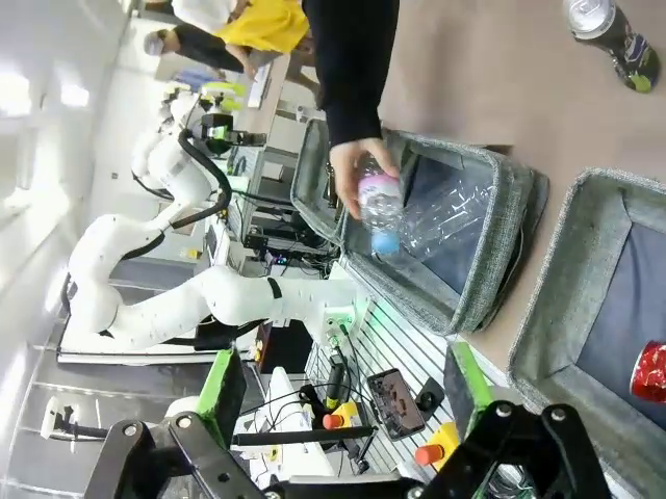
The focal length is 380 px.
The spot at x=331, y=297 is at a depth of 992 mm.
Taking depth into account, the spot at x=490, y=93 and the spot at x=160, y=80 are 5642 mm apart.
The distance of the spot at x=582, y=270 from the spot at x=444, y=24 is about 505 mm.
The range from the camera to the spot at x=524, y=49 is 421 mm.
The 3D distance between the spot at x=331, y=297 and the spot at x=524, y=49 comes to 745 mm.
